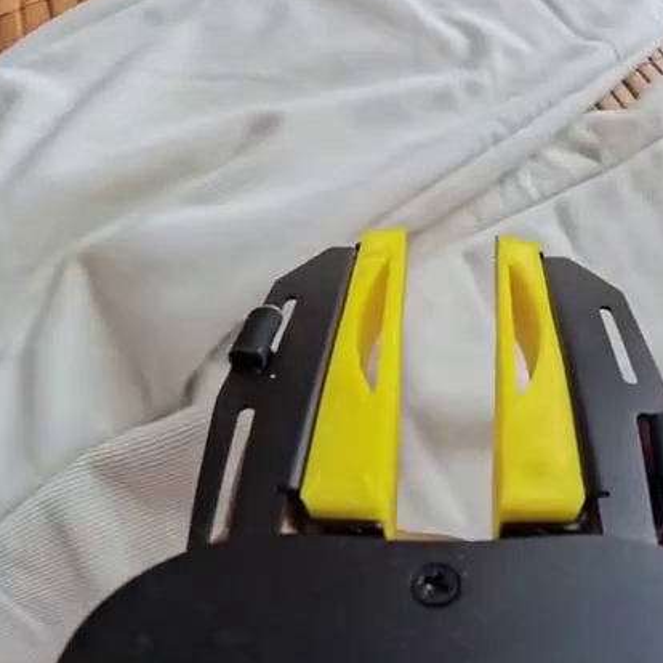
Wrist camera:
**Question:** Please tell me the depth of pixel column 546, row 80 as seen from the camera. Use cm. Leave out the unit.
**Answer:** 23.4

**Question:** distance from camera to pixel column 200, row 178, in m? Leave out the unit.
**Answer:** 0.217

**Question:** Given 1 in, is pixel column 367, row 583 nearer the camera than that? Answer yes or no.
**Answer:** no

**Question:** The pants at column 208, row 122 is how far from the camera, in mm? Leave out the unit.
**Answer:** 222

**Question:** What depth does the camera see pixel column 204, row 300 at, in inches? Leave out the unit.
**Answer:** 8.0

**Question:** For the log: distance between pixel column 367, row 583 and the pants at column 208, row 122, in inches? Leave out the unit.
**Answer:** 9.0

